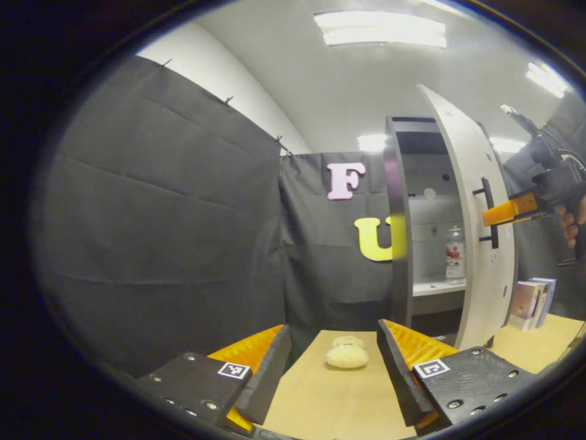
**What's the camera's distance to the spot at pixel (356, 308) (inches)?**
That's 40.6 in.

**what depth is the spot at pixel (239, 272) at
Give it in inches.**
38.1 in, roughly.

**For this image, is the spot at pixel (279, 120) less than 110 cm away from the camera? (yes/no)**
no

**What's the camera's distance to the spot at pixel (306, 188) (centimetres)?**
Roughly 150.2 cm from the viewpoint.

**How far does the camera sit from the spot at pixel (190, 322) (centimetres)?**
Estimated at 62.3 cm.

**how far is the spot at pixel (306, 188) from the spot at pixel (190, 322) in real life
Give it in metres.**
About 1.273 m.

